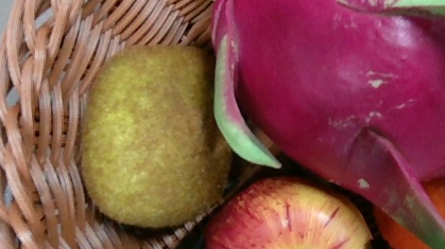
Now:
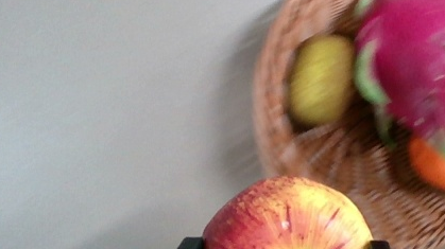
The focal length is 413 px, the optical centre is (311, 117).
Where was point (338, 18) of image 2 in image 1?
[190, 16]
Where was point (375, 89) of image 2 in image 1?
[248, 136]
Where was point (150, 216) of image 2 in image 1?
out of view
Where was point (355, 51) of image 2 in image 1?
[206, 63]
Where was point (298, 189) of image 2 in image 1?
moved
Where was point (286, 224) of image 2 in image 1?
moved
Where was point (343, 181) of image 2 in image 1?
out of view
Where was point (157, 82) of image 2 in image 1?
out of view
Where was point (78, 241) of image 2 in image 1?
out of view
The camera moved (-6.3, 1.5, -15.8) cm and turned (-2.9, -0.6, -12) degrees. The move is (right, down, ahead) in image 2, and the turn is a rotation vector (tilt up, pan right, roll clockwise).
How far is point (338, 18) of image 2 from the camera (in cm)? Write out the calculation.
Same point in image 1: (190, 16)
Lens distortion: small
Corrected for the turn = (190, 16) rotated by (2.9, 0.6, 12) degrees = (219, -29)
Shift in x = 219 − 338 = -119 px
Pixels from centre = 219 − 311 = -92 px
Depth = (focal length × move right − pixels from centre × move ahead) ÷ shift = (413 × (-6.3) − (-92) × (-15.8)) ÷ (-119) = (-2601.9 − 1453.6) ÷ (-119) = -4055.5 ÷ (-119) = 34.1 cm
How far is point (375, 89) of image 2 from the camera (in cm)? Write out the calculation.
Same point in image 1: (248, 136)
Lens distortion: small
Corrected for the turn = (248, 136) rotated by (2.9, 0.6, 12) degrees = (252, 102)
Shift in x = 252 − 375 = -123 px
Pixels from centre = 252 − 311 = -59 px
Depth = (focal length × move right − pixels from centre × move ahead) ÷ shift = (413 × (-6.3) − (-59) × (-15.8)) ÷ (-123) = (-2601.9 − 932.2) ÷ (-123) = -3534.1 ÷ (-123) = 28.7 cm
